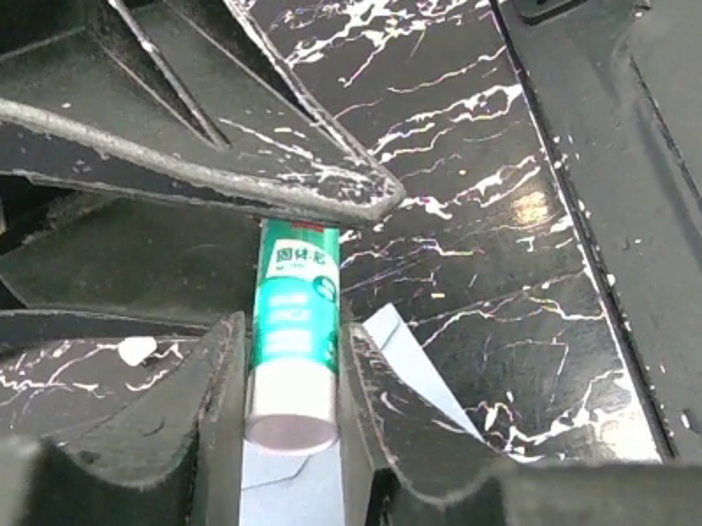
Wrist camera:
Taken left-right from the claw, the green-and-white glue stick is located 0.001 m to the left.
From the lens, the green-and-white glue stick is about 0.133 m away.
